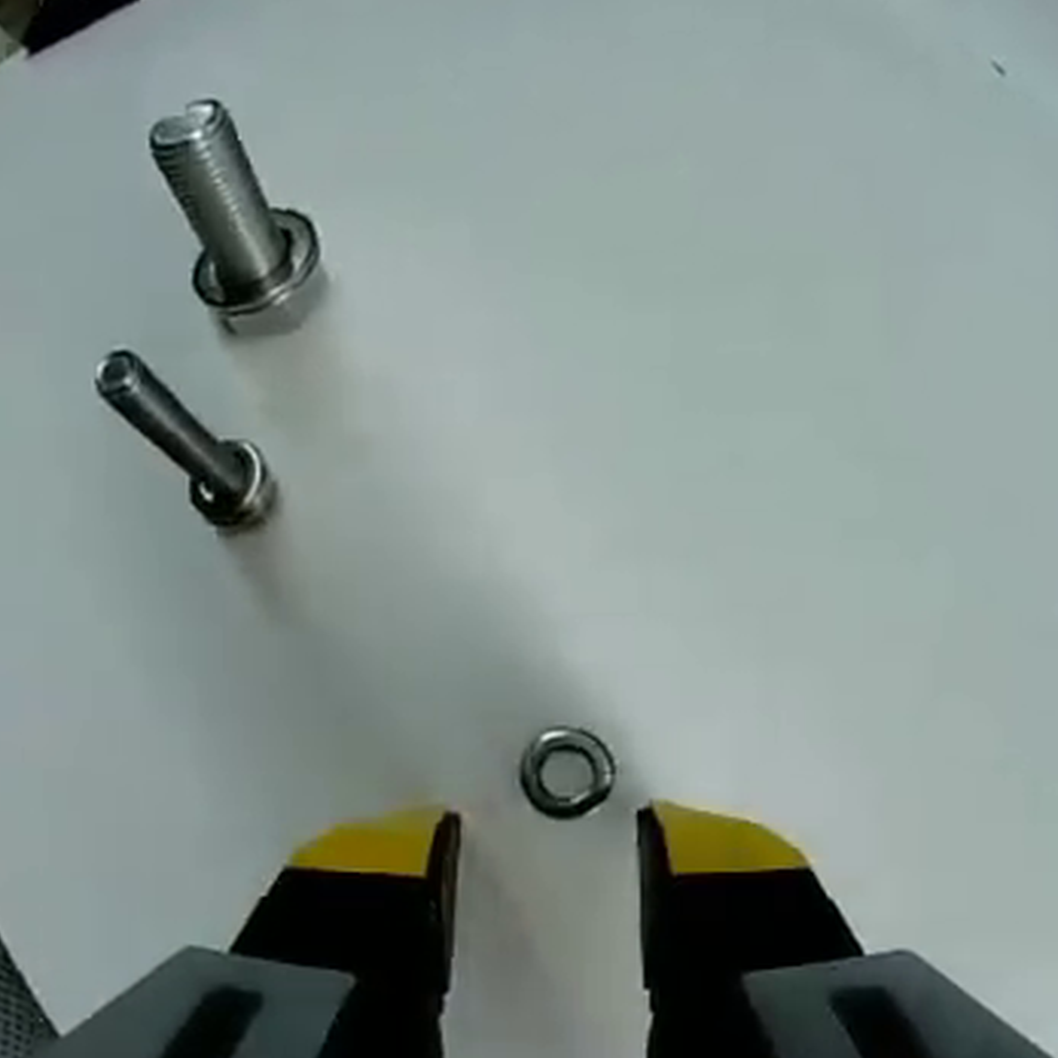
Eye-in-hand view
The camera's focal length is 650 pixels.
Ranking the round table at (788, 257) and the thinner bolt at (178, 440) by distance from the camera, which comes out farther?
the round table
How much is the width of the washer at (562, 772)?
2.1 cm
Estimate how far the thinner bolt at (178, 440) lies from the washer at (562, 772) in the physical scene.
10.2 cm
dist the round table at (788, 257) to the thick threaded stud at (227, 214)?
15.8 cm
